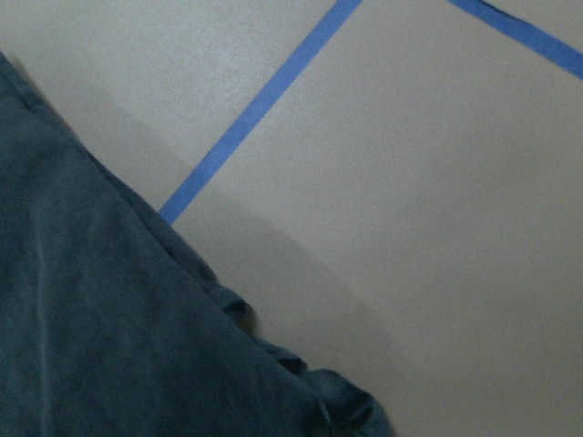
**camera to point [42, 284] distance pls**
Approx. 19.2 centimeters.

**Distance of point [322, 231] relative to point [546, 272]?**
Approx. 8.9 centimeters.

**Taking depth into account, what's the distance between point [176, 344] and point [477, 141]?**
Approx. 15.2 centimeters.

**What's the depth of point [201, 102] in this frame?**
Approx. 21.0 centimeters.

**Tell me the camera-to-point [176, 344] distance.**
Approx. 17.1 centimeters.

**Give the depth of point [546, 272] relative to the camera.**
Approx. 16.4 centimeters.

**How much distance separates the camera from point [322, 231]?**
Approx. 18.4 centimeters.

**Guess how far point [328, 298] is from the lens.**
Approx. 17.7 centimeters.

